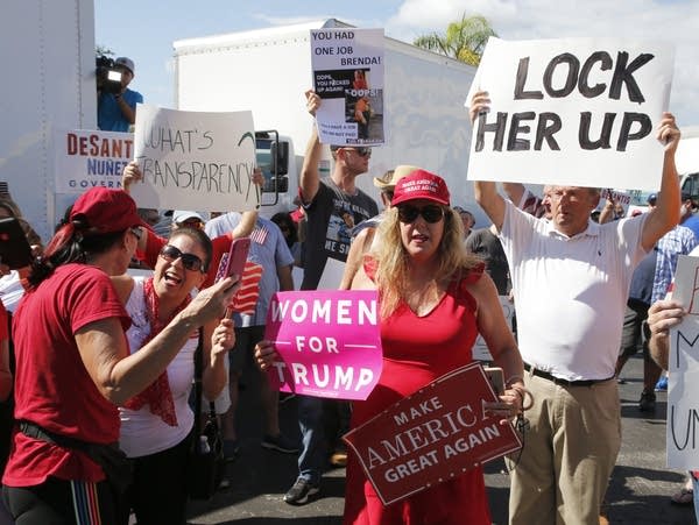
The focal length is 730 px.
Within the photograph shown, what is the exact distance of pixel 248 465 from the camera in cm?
536

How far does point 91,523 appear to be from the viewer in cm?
227

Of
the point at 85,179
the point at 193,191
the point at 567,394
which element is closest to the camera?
the point at 567,394

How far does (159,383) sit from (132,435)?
225 millimetres

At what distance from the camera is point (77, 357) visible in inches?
86.4

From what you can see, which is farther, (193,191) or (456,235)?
(193,191)

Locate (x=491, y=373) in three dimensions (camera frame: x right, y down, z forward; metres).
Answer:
(0.49, 0.39, 2.56)

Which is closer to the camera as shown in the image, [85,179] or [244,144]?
[244,144]

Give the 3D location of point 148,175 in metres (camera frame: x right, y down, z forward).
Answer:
(-1.18, -0.51, 4.31)

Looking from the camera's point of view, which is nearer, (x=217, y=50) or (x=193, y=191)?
(x=193, y=191)

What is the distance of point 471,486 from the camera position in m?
2.67

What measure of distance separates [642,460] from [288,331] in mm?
4190

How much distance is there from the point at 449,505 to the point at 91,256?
151 cm

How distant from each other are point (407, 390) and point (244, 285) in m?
0.80

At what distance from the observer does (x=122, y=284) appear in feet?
9.49

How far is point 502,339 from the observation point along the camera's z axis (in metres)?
2.79

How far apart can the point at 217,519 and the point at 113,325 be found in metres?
2.74

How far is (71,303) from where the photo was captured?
2.13m

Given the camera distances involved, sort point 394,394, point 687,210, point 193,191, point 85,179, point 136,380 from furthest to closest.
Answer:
point 687,210, point 85,179, point 193,191, point 394,394, point 136,380

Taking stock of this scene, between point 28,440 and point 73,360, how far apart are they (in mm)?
304

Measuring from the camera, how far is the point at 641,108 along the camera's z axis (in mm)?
3043

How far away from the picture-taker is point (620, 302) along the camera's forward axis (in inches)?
127

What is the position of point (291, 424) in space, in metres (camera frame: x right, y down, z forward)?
(-0.51, 1.42, 6.43)
